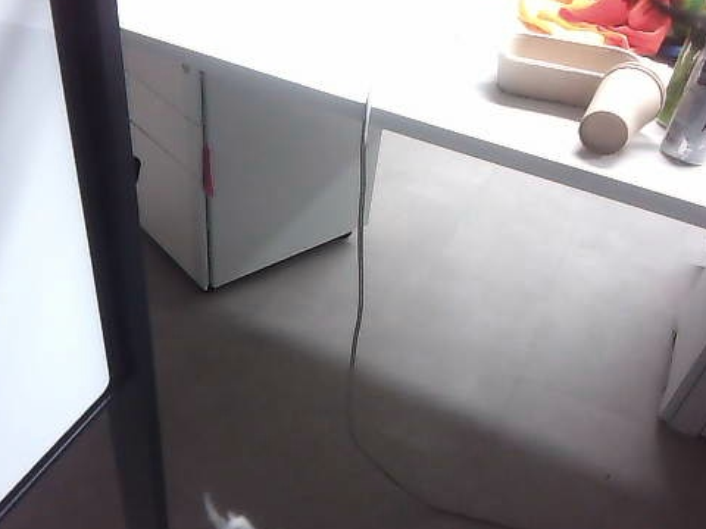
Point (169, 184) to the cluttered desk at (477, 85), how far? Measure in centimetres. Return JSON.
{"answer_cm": 86.6}
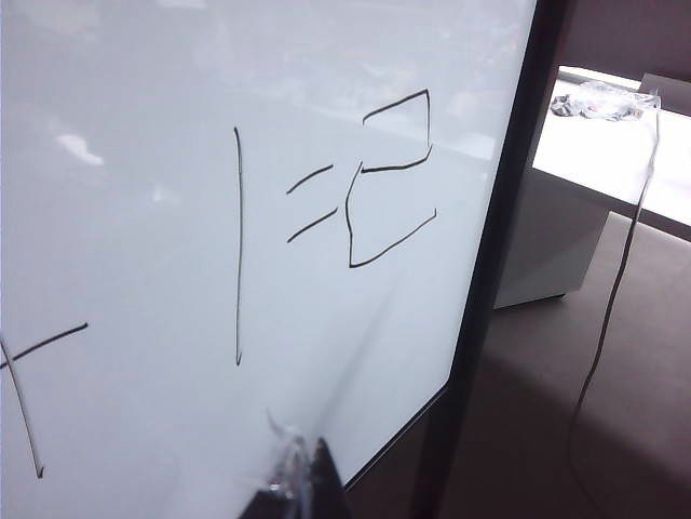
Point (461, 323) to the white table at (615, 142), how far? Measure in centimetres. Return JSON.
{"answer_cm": 69.7}
